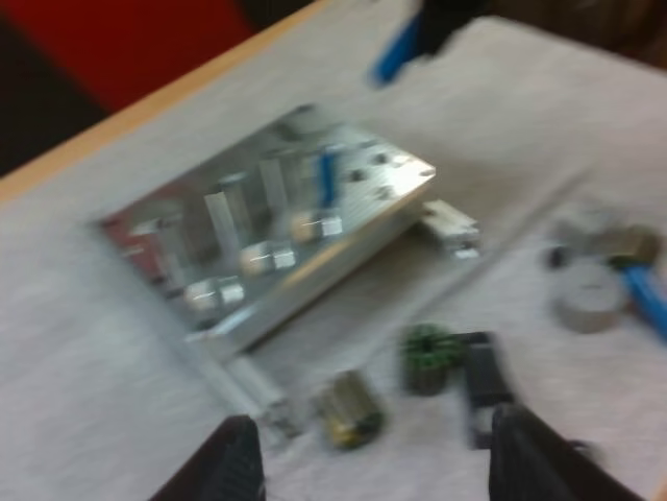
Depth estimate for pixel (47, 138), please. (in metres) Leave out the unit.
1.050
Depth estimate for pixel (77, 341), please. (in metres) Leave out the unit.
0.533
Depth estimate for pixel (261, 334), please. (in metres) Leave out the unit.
0.487
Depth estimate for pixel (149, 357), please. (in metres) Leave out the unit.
0.514
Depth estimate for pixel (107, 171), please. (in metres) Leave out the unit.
0.693
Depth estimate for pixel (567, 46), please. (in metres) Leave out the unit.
0.748
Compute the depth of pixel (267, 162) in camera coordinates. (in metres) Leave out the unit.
0.577
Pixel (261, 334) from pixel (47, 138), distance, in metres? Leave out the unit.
0.752
